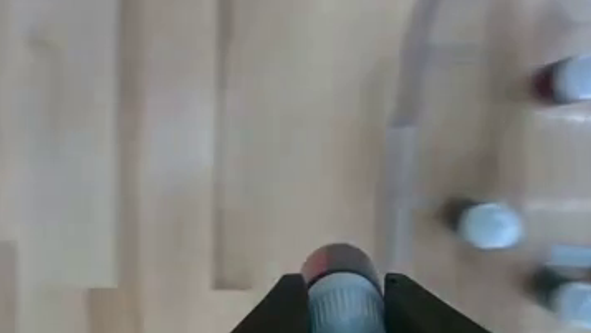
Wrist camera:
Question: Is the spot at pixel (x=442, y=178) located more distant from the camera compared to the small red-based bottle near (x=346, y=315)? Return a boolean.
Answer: true

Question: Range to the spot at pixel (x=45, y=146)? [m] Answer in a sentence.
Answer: In this image, the depth of the spot at pixel (x=45, y=146) is roughly 0.238 m.

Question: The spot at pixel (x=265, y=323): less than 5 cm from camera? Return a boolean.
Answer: false

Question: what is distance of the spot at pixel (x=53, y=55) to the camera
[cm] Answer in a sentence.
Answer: Looking through the camera, the spot at pixel (x=53, y=55) is about 23.7 cm away.

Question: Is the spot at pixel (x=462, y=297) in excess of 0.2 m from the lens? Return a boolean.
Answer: true

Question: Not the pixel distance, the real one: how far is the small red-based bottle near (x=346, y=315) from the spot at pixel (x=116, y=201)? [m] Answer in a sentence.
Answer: The Euclidean distance from the small red-based bottle near (x=346, y=315) to the spot at pixel (x=116, y=201) measures 0.172 m.

